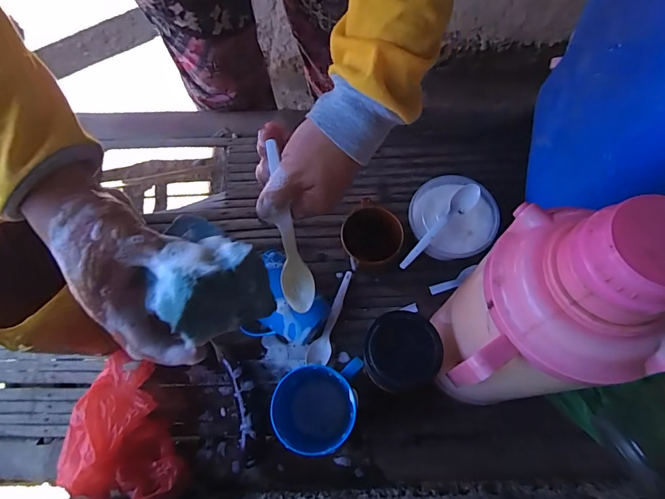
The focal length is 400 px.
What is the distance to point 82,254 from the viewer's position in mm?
244

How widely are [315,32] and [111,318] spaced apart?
1.761 feet

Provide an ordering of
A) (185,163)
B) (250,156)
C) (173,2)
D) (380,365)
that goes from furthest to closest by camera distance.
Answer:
(185,163) > (250,156) > (173,2) > (380,365)

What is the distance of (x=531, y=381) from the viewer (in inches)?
19.55

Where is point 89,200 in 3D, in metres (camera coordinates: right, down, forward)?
(-0.153, -0.031, 0.253)

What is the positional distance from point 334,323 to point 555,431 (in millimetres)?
306

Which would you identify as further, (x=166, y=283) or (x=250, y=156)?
(x=250, y=156)

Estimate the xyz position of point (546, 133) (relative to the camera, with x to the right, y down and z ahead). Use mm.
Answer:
(288, -156, 540)

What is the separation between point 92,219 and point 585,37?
0.535 metres

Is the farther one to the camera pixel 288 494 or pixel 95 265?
pixel 288 494

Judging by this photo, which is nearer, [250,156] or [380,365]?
[380,365]

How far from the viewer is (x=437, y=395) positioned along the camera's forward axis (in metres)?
0.534

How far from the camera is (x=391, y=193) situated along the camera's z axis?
0.625 meters

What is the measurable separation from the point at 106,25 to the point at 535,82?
1196mm

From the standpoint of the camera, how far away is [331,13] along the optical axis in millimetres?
565

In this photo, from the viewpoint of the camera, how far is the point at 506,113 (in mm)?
1038

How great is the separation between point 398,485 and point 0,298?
51.4cm

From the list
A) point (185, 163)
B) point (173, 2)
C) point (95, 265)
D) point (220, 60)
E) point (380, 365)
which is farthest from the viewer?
point (185, 163)

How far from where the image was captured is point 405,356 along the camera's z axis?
1.178ft

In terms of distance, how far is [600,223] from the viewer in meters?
0.219

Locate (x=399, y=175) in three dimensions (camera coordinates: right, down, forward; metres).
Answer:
(0.106, -0.116, 0.632)

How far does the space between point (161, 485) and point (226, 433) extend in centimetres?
8.8

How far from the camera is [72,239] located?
0.243 meters
